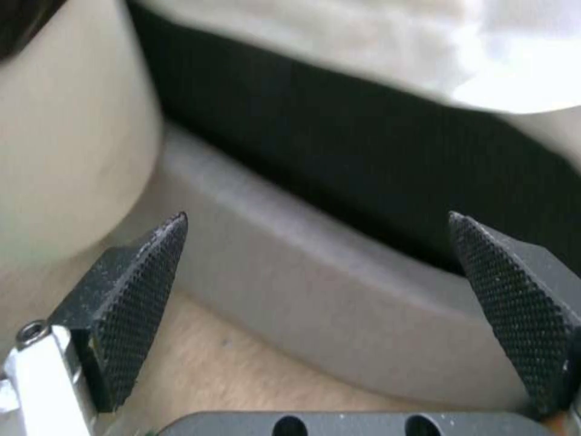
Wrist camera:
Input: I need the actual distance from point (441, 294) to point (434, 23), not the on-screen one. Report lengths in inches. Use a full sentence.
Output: In the real scene, point (441, 294) and point (434, 23) are separated by 9.2 in, point to point.
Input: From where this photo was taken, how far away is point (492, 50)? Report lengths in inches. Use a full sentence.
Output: From where the picture was taken, point (492, 50) is about 7.6 in away.
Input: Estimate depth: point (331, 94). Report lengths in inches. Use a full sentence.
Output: Seen from the camera, point (331, 94) lies at a depth of 9.7 in.
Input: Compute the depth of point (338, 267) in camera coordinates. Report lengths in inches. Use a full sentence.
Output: Point (338, 267) has a depth from the camera of 12.9 in.
